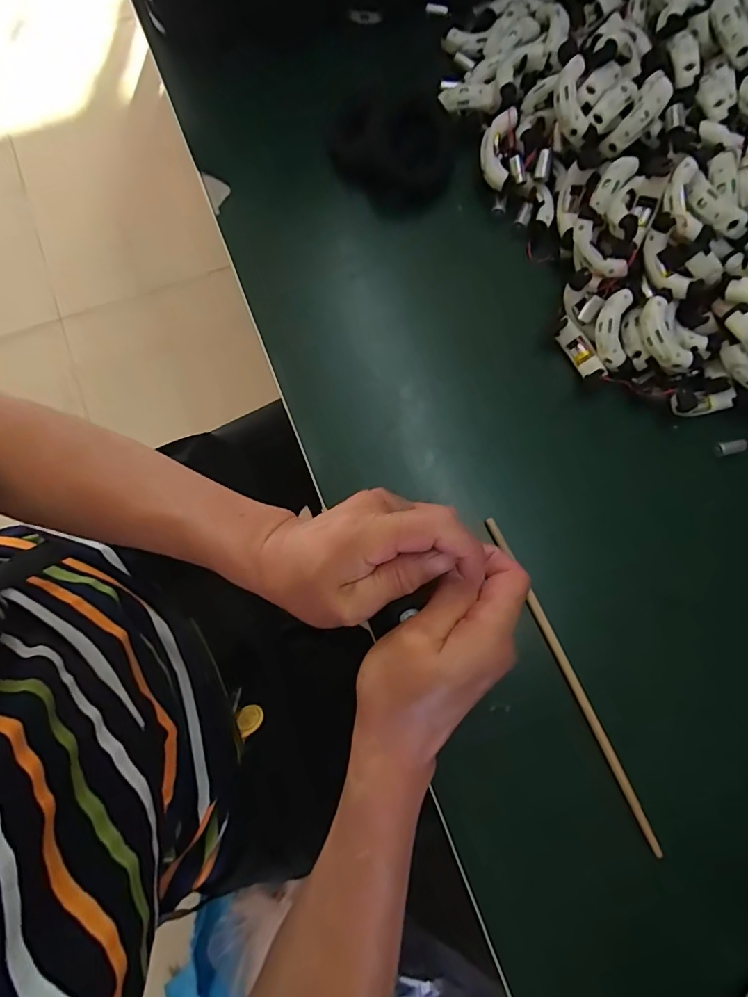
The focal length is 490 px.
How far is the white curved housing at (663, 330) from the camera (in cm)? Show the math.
Edges: (651, 297), (678, 373)
Physical size ≈ 5.6 cm
Apparent size = √((678 − 651)² + (373 − 297)²) = 81 px
Depth = focal length × physical size / apparent size = 490 × 5.6 / 81 = 33.9 cm
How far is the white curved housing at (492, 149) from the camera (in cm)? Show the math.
Edges: (511, 106), (497, 192)
Physical size ≈ 6.6 cm
Apparent size = √((511 − 497)² + (192 − 106)²) = 87 px
Depth = focal length × physical size / apparent size = 490 × 6.6 / 87 = 37.2 cm
